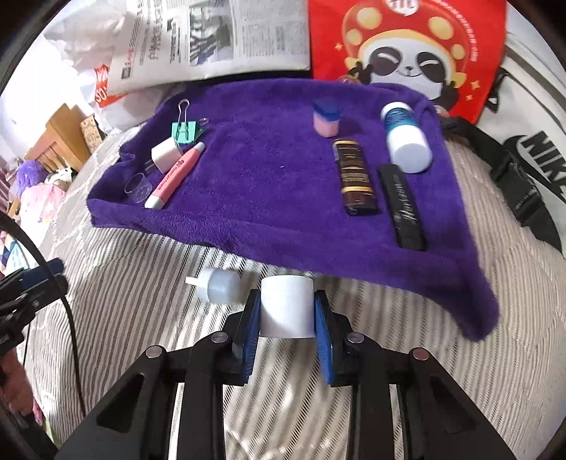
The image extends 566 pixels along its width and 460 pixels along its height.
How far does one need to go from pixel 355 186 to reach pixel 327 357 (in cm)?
12.0

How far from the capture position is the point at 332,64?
0.190 meters

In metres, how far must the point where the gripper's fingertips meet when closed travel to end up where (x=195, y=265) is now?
0.075

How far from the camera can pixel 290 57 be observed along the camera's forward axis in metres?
0.195

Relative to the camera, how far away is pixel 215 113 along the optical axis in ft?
0.776

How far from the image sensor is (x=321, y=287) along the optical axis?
0.441ft

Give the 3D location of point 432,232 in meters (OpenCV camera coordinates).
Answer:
(0.102, -0.006, 0.129)

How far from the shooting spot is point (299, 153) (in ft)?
0.610

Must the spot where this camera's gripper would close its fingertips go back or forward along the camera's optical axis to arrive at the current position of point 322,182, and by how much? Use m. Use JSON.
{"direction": "forward", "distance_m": 0.039}

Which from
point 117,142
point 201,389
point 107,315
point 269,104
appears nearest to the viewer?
point 201,389

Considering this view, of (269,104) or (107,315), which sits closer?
(107,315)

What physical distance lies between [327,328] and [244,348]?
35mm

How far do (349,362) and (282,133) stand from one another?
0.206m

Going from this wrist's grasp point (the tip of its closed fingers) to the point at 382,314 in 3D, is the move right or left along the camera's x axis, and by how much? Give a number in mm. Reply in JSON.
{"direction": "right", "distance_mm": 58}

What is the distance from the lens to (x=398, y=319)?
0.389 ft

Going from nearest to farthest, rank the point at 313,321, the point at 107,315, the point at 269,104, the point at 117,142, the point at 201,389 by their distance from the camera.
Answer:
1. the point at 201,389
2. the point at 313,321
3. the point at 107,315
4. the point at 269,104
5. the point at 117,142

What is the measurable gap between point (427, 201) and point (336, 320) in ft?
0.410

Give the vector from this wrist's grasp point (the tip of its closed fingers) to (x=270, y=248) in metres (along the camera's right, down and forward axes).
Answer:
(-0.010, -0.032, -0.013)

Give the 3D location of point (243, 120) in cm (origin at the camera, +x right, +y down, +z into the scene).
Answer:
(-5.2, -14.0, 22.3)

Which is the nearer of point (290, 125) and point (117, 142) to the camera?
point (290, 125)

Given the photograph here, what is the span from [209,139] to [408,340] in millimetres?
260

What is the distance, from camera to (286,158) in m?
0.185

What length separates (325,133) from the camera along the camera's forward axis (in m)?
0.189

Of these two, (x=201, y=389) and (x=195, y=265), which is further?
(x=195, y=265)

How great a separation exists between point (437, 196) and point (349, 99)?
14.8 cm

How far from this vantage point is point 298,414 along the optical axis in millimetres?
99

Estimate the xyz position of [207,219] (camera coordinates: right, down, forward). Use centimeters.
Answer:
(-4.7, -1.2, 12.1)
